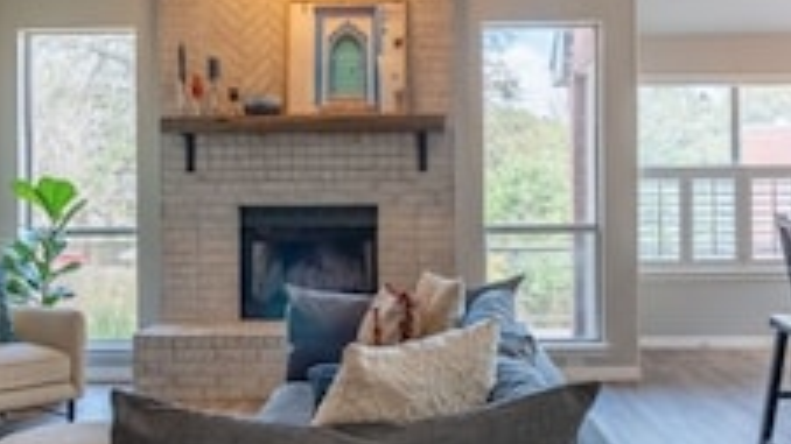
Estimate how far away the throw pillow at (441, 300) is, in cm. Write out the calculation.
Endpoints: (427, 271), (427, 338)
Real size: about 25.0 cm
Size in the image = 338 - 271 = 67 px
Focal length: about 930 px
Distance = focal length * real size / size in the image = 930 * 25.0 / 67 = 347.0 cm
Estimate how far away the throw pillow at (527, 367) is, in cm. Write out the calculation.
Endpoints: (495, 378), (564, 378)
Real size: about 19.6 cm
Size in the image = 564 - 495 = 69 px
Distance = focal length * real size / size in the image = 930 * 19.6 / 69 = 264.2 cm
